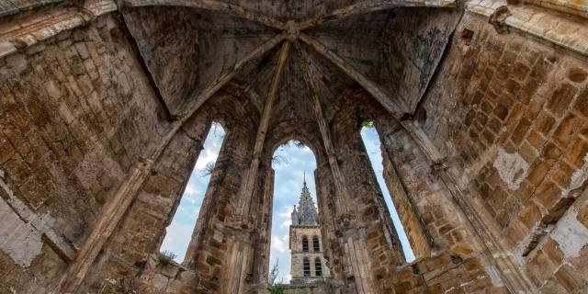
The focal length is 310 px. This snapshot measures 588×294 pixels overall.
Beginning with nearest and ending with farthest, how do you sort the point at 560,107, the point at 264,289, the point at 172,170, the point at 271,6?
the point at 560,107
the point at 264,289
the point at 172,170
the point at 271,6

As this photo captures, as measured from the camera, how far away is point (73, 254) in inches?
152

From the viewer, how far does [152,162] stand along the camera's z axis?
5402 millimetres

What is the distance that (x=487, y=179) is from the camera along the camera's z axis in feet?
14.8

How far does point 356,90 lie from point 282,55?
7.43 ft

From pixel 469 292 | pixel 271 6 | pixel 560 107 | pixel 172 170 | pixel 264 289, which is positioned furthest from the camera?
pixel 271 6

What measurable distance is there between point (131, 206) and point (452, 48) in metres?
5.95

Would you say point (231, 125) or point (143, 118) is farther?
point (231, 125)

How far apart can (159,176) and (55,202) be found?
2034 mm

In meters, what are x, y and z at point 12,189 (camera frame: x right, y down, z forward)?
(-2.93, 0.44, 3.24)

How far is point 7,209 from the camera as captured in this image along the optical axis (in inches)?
124

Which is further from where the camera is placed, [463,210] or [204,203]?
[204,203]

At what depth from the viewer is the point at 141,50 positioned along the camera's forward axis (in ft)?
18.5

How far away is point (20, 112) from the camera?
135 inches

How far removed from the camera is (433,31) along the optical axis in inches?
234

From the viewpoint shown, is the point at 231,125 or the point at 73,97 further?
the point at 231,125

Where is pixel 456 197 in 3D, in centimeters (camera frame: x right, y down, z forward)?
(253, 79, 485)

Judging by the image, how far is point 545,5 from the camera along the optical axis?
3.52 m

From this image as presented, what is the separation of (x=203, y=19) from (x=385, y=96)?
483 centimetres

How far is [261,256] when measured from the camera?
5723 millimetres

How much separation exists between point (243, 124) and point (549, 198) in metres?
6.63

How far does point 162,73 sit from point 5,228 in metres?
4.15

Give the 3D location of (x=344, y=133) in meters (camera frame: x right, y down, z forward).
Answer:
(1.31, -0.35, 8.17)
